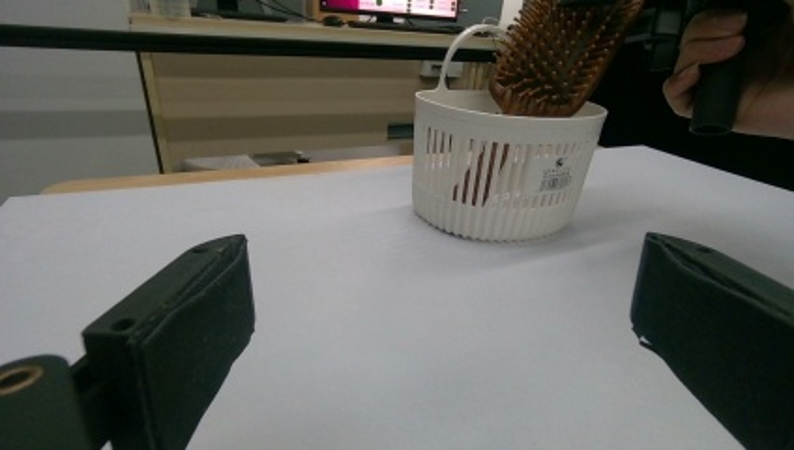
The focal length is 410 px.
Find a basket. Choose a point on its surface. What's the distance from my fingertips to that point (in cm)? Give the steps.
Where the fingertips would meet: pixel (432, 252), depth ≈ 11.4 cm
Basket: pixel (500, 164), depth ≈ 29.4 cm
Forward = object depth − fingertip depth = 29.4 − 11.4 = 18.0 cm
Right of the fingertips ≈ 6.5 cm
Down from the fingertips ≈ -5.2 cm
Total distance = √(forward² + right² + down²) = √(18.0² + 6.5² + (-5.2)²) = 19.8 cm
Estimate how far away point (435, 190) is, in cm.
32.6
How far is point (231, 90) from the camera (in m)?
1.296
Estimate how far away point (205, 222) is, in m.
0.328
